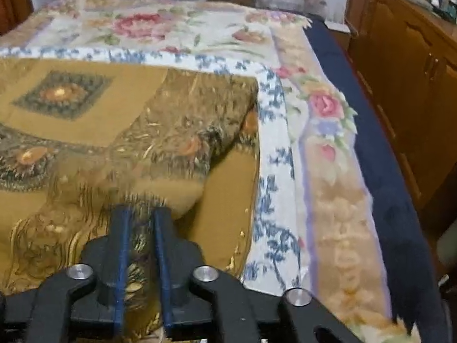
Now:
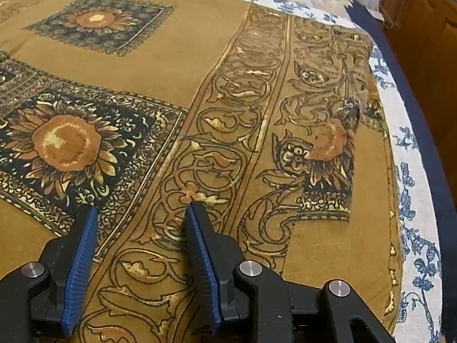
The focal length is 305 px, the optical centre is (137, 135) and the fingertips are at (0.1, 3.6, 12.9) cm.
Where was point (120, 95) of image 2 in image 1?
[71, 144]
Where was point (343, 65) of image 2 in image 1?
[224, 111]
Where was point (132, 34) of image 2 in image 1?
[82, 104]
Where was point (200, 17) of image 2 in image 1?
[130, 85]
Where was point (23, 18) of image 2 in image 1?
[9, 95]
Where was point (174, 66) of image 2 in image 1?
[105, 125]
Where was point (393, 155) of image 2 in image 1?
[259, 170]
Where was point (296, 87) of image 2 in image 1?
[178, 130]
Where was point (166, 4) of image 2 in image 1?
[108, 76]
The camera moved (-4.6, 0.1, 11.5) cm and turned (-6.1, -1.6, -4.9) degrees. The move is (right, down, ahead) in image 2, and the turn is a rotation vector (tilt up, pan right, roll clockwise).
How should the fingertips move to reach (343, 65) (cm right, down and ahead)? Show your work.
In image 1: (224, 111)
Lens distortion: too large to triangulate
Depth by eye ~ 16.9 cm
Right of the camera ~ 14.1 cm
Down from the camera ~ -4.8 cm
Offset = (right, down, depth) - fingertips = (14.1, -4.8, 16.9) - (0.1, 3.6, 12.9) = (14.0, -8.4, 4.0) cm
Would closing now pinch that exact spot? no
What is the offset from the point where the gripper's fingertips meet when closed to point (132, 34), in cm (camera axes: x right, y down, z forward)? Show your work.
In image 1: (82, 104)
Lens distortion: small
Without the rotation = (82, 104) rotated by (6.1, 1.6, 4.9) degrees = (94, 67)
Parallax in x = 94 - 132 = -38 px
Pixels from centre = 94 - 137 = -43 px
Depth = (focal length * move right - pixels from centre * move ahead) / parallax = (305 * (-4.6) - (-43) * 11.5) / (-38) = (-1403 - (-494.5)) / (-38) = -908.5 / (-38) = 23.9 cm
Right of the camera ~ -0.4 cm
Down from the camera ~ -8.2 cm
Offset = (right, down, depth) - fingertips = (-0.4, -8.2, 23.9) - (0.1, 3.6, 12.9) = (-0.5, -11.8, 11.0) cm
Would closing now pinch that exact spot? no
